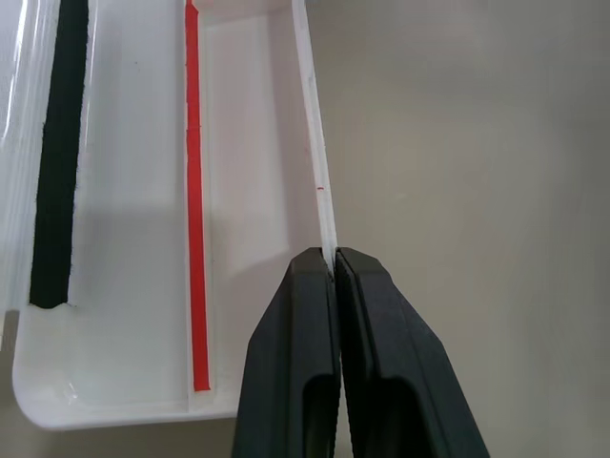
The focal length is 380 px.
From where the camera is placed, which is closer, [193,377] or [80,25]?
[193,377]

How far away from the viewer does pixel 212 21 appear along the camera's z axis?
0.145 meters

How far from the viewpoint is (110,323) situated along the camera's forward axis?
0.378ft

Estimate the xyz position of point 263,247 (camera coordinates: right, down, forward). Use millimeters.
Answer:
(-13, 5, 120)

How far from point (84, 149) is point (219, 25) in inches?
2.72

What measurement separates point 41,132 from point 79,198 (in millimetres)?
25

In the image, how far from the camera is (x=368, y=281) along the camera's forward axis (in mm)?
74

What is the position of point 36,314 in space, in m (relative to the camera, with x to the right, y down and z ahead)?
(-0.080, 0.025, 0.112)

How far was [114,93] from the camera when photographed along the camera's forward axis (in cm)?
13.8

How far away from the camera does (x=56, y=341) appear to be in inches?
4.48

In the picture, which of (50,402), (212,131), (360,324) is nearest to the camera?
(360,324)

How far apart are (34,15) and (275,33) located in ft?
0.274

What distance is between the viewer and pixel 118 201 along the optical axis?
4.98 inches

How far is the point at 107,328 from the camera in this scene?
11.5 centimetres

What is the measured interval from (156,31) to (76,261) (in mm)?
92

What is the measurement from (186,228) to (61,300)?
0.044 metres

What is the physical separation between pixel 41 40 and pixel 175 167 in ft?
0.209

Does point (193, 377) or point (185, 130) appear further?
point (185, 130)

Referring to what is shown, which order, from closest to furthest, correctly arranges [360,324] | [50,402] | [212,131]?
[360,324], [50,402], [212,131]

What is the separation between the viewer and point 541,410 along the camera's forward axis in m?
0.105

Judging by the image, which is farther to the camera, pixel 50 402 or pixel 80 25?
pixel 80 25

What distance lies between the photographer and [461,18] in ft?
0.542

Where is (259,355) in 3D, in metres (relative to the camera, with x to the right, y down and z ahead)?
(-0.007, 0.021, 0.063)
